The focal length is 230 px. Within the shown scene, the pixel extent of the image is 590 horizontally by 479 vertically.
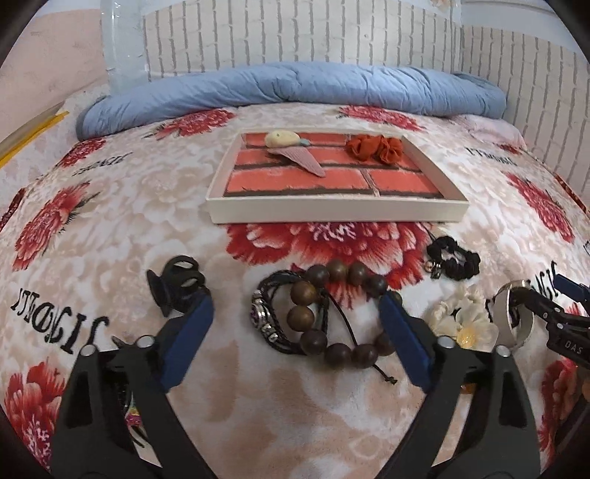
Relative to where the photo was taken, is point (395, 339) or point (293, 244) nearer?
point (395, 339)

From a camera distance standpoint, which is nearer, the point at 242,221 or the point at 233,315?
the point at 233,315

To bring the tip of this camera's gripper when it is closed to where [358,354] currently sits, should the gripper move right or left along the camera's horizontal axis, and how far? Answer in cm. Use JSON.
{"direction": "right", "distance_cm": 4.3}

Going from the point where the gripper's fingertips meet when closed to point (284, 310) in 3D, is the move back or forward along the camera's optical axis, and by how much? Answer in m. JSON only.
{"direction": "forward", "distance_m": 0.044}

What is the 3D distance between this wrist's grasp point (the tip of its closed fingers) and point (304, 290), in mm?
33

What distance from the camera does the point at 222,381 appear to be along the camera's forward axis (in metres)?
0.129

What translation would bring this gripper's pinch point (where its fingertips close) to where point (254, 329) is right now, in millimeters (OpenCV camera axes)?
(-31, 38, 31)

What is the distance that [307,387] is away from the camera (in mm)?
127

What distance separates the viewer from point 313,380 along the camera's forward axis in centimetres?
13.2

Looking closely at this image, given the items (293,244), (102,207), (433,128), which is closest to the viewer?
(293,244)

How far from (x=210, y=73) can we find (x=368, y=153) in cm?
75.3

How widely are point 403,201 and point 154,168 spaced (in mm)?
416

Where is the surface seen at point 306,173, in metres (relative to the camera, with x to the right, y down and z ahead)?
(0.017, -0.088, 0.324)

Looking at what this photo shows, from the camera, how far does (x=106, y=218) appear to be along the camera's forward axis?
0.834 feet

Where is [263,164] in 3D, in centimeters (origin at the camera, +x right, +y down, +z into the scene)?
(-4.9, -10.9, 34.3)

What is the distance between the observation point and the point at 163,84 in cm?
65.8

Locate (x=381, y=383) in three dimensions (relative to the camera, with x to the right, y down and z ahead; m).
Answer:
(0.061, 0.104, 0.126)

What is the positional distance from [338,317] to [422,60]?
4.758 feet

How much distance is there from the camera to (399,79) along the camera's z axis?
0.666 metres

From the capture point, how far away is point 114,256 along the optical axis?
204 millimetres

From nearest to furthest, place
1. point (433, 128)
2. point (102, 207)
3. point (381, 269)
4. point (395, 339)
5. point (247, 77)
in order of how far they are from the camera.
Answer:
point (395, 339), point (381, 269), point (102, 207), point (433, 128), point (247, 77)

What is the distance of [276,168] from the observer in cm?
33.5

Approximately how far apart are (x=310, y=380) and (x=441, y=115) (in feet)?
3.297

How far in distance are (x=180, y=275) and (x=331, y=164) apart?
277mm

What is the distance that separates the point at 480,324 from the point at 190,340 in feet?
0.646

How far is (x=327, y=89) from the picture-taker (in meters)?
0.663

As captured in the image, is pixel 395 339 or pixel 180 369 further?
pixel 395 339
